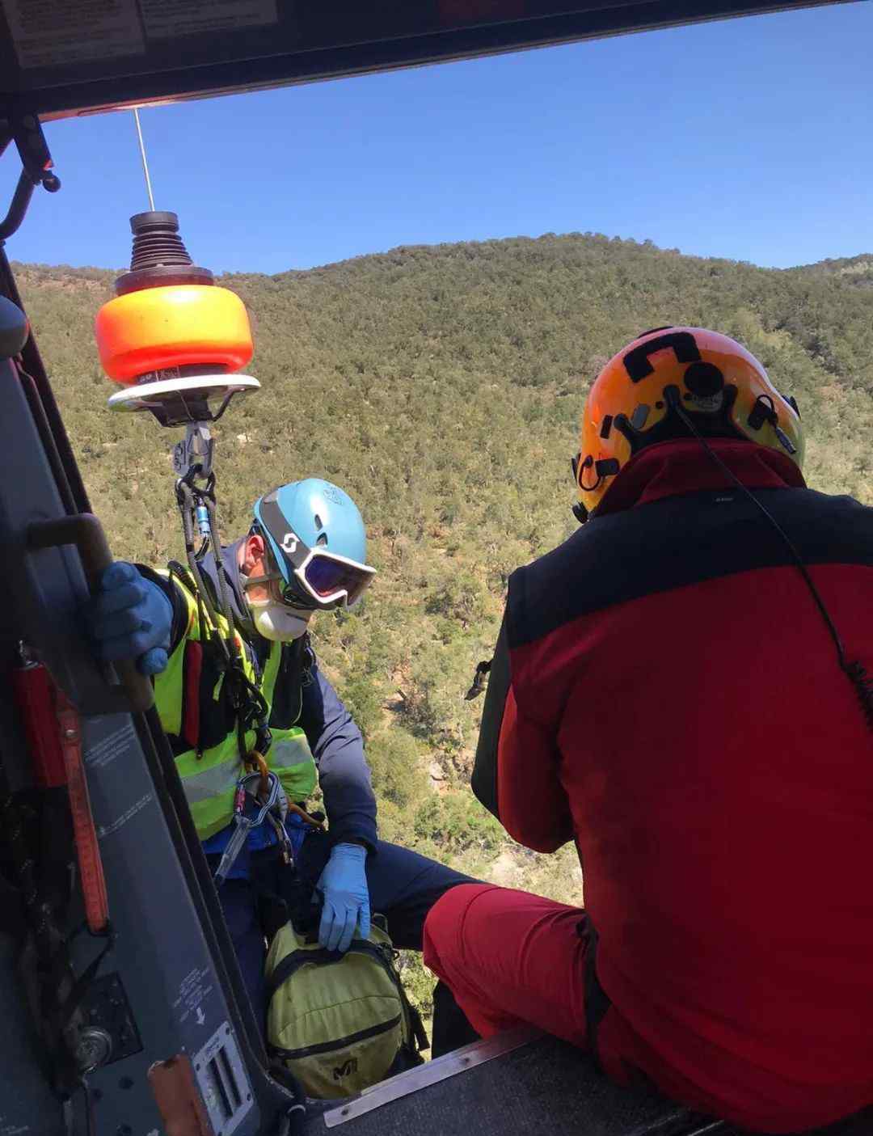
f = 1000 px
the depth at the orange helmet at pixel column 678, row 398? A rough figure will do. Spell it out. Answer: one hundred twenty-two centimetres
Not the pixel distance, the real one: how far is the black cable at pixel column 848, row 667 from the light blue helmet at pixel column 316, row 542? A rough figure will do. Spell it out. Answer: one hundred four centimetres
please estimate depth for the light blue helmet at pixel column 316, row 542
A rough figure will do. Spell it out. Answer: one hundred eighty centimetres
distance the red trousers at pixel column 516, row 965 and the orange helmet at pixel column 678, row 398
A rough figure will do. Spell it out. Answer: seventy-five centimetres
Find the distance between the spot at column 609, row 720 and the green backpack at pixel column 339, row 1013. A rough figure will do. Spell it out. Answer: seventy centimetres
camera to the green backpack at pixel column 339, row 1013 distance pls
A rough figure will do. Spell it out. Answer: one hundred forty-three centimetres
